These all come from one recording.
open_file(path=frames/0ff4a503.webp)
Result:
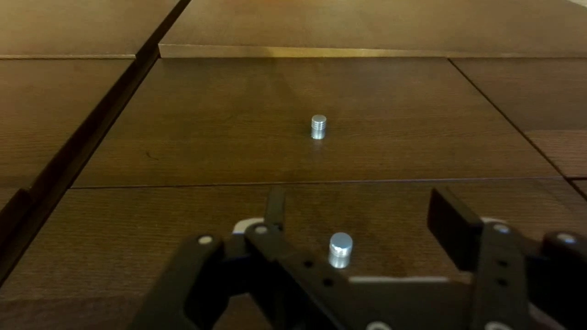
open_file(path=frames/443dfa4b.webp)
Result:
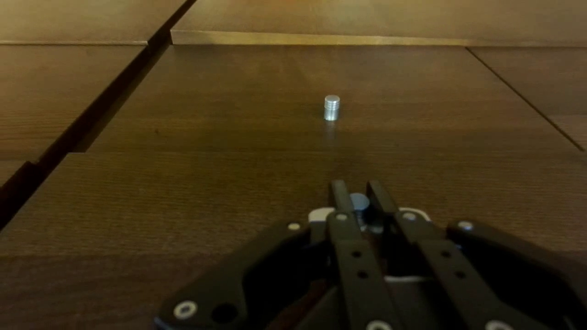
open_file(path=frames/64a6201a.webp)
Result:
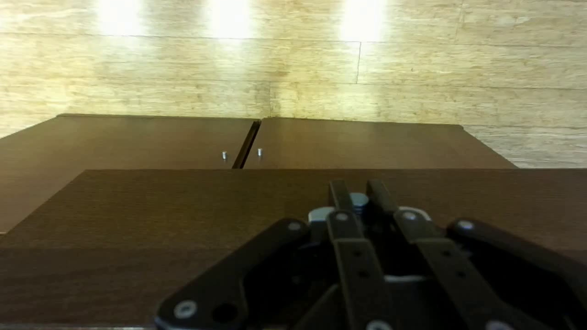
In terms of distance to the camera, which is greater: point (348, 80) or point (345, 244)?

Point (348, 80).

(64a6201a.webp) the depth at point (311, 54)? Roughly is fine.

~115 centimeters.

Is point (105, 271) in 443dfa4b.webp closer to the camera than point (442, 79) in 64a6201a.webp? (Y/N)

Y.

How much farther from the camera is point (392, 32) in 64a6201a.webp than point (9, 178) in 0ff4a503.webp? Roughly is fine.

89 centimeters.

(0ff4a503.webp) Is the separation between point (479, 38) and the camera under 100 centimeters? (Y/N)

Y.

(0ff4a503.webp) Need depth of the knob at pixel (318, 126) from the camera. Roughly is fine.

~28 centimeters.

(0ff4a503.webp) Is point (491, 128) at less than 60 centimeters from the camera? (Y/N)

Y.

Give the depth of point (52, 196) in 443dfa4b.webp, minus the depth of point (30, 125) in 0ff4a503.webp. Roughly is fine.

-9 centimeters.

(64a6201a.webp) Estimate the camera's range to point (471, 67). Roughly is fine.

~117 centimeters.

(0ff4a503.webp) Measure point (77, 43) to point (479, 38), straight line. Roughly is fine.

~52 centimeters.

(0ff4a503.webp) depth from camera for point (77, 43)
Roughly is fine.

~43 centimeters.

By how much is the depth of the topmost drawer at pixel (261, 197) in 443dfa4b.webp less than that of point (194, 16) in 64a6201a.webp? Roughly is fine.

91 centimeters.

